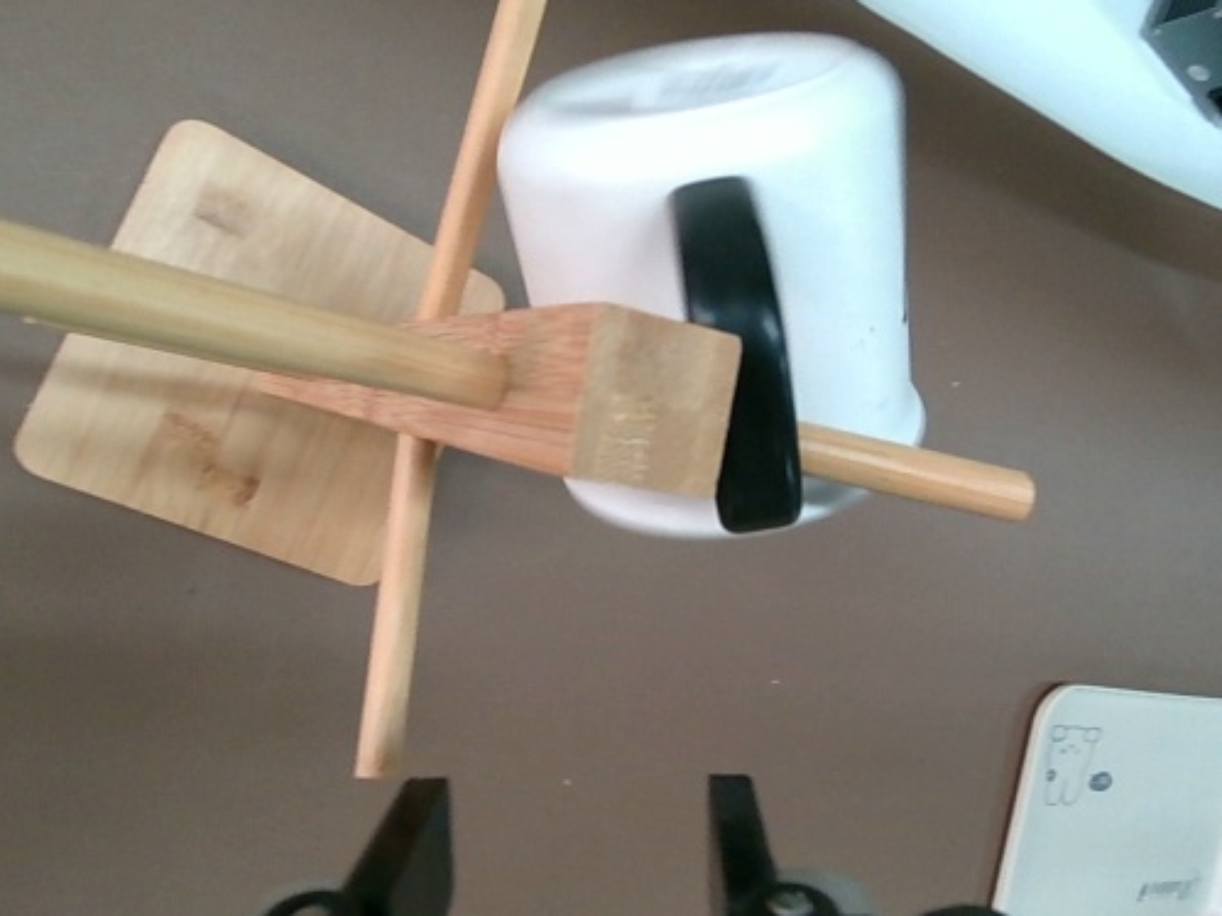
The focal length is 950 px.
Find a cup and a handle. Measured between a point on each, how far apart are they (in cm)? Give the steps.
Cup: pixel (696, 216), depth ≈ 15.6 cm
Handle: pixel (750, 375), depth ≈ 15.1 cm
Offset across the image ≈ 2.8 cm
Depth offset = 15.6 − 15.1 = 0.5 cm
Straight-line distance = √(offset across the image² + depth offset²) = √(2.8² + 0.5²) = 2.8 cm
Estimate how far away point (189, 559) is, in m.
0.418
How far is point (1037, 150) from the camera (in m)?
0.645
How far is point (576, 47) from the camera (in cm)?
48.0
